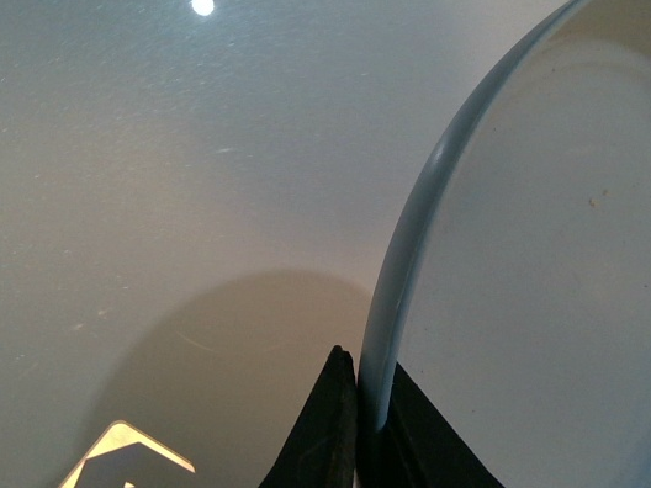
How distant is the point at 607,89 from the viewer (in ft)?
0.463

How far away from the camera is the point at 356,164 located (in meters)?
0.306

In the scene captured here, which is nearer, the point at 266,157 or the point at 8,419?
the point at 8,419

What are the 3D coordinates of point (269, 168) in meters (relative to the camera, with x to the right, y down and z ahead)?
(-0.032, -0.043, 0.280)

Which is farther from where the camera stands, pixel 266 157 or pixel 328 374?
pixel 266 157

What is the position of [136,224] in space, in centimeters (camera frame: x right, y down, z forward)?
(-9.7, -1.0, 25.1)

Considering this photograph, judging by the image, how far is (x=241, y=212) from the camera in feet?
0.893

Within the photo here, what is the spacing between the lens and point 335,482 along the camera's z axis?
0.065m

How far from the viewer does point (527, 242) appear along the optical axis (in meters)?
0.134

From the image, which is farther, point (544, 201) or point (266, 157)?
point (266, 157)

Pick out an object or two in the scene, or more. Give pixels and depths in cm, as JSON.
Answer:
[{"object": "plate", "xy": [536, 265], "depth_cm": 13.8}]

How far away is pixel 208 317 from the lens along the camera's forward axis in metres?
0.266

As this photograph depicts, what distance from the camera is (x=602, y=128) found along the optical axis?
14.5 cm

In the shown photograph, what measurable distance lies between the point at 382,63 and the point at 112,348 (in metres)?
0.234

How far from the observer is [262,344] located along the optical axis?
27.9cm

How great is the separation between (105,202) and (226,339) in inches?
3.77

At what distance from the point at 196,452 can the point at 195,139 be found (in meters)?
0.171

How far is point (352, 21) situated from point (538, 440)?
0.258 m
